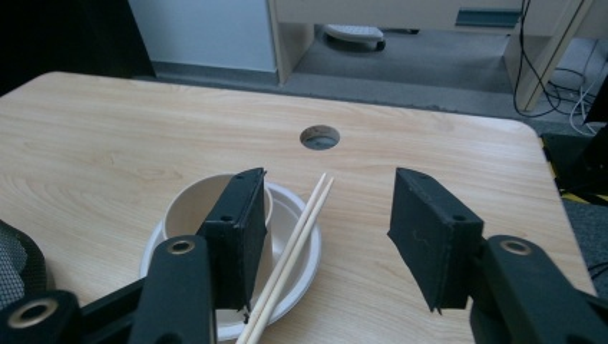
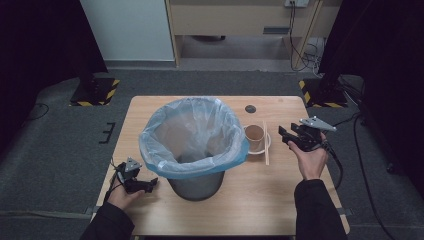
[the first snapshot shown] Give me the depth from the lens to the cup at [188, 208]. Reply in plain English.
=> It's roughly 233 millimetres from the lens.
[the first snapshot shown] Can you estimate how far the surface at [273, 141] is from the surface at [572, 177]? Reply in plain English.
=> Straight line: 1235 millimetres.
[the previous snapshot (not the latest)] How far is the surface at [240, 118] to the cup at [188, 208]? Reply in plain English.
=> They're about 228 millimetres apart.
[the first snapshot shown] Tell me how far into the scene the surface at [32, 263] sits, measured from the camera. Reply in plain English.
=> Approximately 255 millimetres.
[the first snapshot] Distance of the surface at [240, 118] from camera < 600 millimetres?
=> Yes
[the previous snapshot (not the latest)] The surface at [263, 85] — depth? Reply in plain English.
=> The surface at [263, 85] sits about 1709 millimetres away.
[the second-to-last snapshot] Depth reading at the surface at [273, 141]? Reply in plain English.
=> Depth: 394 millimetres.
